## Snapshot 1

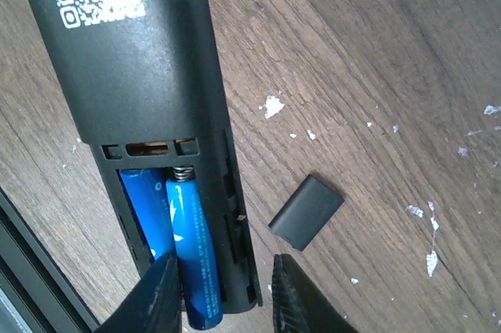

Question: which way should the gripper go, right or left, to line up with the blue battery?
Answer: Left.

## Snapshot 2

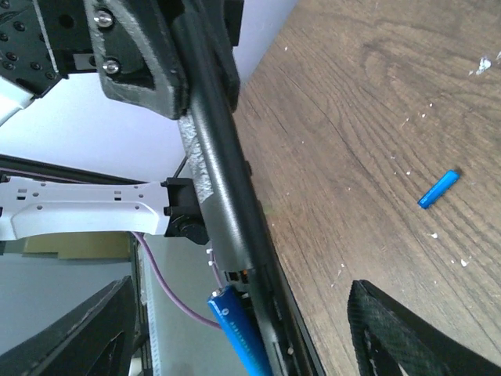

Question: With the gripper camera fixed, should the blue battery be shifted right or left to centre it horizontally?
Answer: Left.

